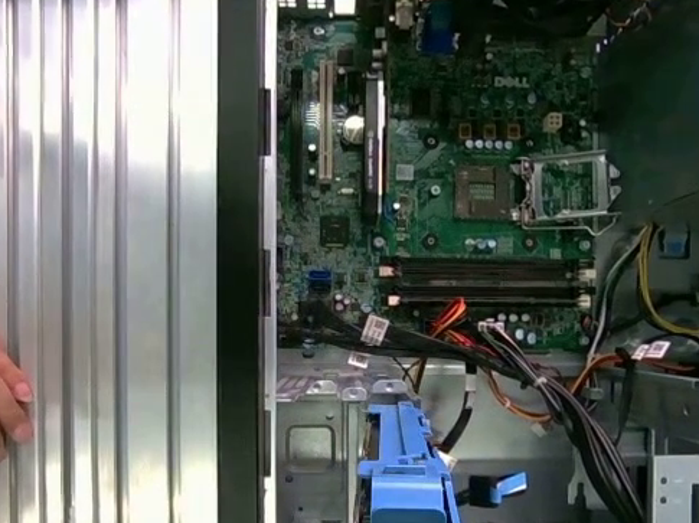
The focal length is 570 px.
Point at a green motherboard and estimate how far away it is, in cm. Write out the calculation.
Location: (469, 120)
Opposite edges: (431, 316), (438, 51)
Apparent span = sqrt((438 - 431)**2 + (316 - 51)**2) = 265 px
True span ~ 19.8 cm
Depth = focal length * true span / apparent span = 570 * 19.8 / 265 = 42.6 cm
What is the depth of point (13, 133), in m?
0.424
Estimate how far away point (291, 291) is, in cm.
41.9
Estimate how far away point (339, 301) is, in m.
0.422
